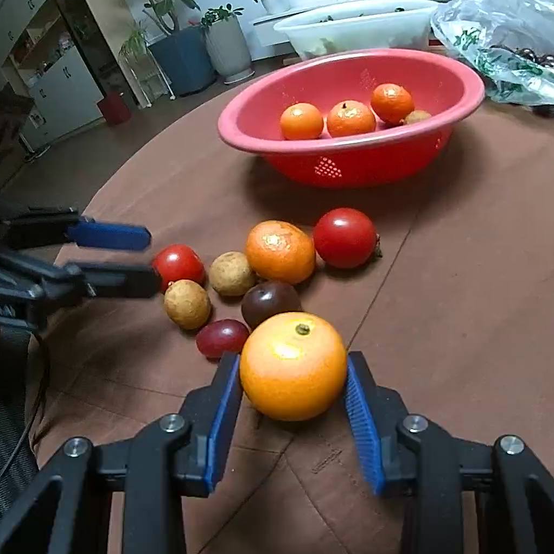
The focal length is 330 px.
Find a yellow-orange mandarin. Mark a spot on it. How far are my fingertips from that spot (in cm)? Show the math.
Where the fingertips would meet: pixel (294, 368), depth ≈ 12.9 cm
Yellow-orange mandarin: pixel (293, 365), depth ≈ 10.0 cm
Ahead = object depth - fingertip depth = 10.0 - 12.9 = -2.9 cm
Right of the fingertips ≈ 0.0 cm
Down from the fingertips ≈ -0.9 cm
Distance = √(ahead² + right² + down²) = √((-2.9)² + 0.0² + (-0.9)²) = 3.0 cm
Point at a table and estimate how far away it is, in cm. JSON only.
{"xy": [535, 307], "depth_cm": 12.8}
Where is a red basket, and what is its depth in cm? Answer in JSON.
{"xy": [345, 166], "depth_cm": 18.0}
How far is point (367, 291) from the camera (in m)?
0.163
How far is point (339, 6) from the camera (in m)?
0.410
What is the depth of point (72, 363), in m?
0.191
